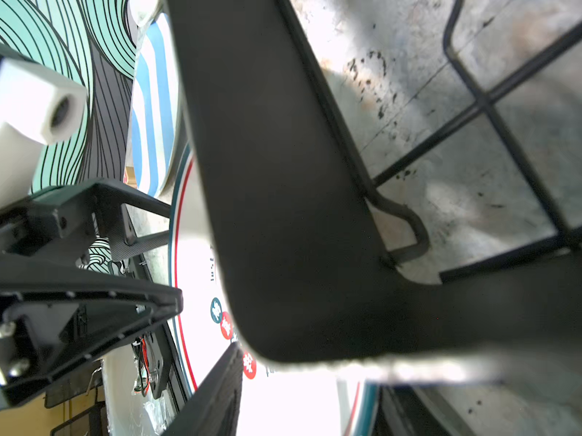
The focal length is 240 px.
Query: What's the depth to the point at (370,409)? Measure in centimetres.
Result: 6.7
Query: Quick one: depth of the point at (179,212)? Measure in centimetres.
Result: 19.8
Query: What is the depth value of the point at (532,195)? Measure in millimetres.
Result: 65
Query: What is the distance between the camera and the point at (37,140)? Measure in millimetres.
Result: 130
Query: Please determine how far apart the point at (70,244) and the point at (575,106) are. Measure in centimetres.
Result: 25.3
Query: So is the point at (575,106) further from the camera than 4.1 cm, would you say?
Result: Yes.
